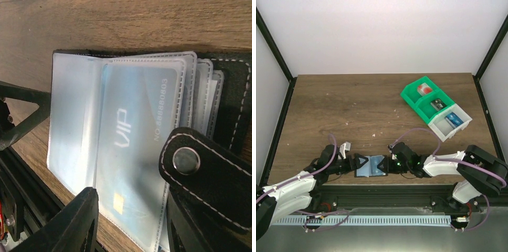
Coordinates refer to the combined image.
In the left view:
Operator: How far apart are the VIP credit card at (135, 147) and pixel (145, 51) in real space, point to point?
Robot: Approximately 5.1 cm.
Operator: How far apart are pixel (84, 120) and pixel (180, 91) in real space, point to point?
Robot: Approximately 7.2 cm.
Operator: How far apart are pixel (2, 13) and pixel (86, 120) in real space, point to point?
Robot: Approximately 23.8 cm.
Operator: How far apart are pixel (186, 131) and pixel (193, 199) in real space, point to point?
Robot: Approximately 2.5 cm.
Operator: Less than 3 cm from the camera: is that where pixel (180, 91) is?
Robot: no
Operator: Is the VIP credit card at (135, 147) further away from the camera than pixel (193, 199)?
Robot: yes
